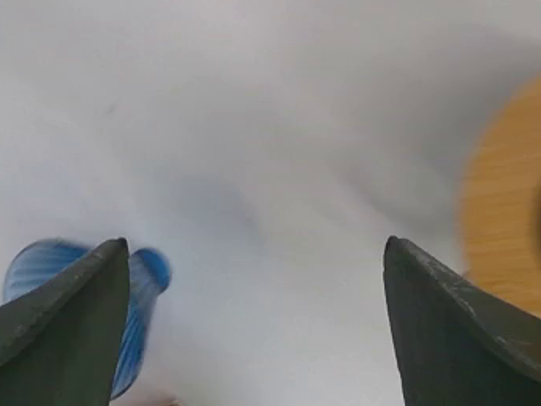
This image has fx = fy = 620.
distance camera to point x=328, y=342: 14.4 inches
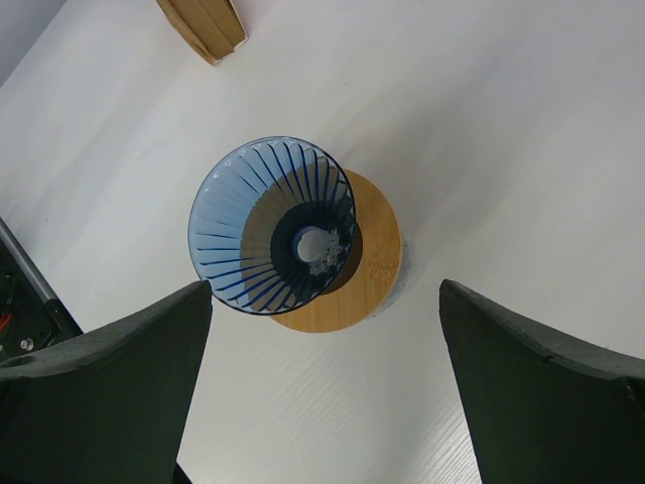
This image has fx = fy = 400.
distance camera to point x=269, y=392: 15.0 inches
